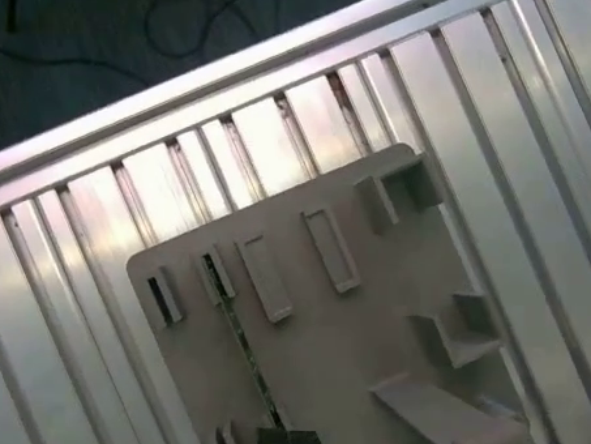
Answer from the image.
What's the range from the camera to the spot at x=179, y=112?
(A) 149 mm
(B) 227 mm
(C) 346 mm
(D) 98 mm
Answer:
C
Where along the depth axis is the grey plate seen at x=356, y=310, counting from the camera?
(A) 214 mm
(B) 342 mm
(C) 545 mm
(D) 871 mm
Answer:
B
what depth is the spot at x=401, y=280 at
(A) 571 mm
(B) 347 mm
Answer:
B
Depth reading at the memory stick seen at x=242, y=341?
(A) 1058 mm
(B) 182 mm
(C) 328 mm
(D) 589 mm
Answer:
C
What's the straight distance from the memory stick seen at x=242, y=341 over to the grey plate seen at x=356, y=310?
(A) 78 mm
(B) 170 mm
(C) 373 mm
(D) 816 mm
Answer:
A
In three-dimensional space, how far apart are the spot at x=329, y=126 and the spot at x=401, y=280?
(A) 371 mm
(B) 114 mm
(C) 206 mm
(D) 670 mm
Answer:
B
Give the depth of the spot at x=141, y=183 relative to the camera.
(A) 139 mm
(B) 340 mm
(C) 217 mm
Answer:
B
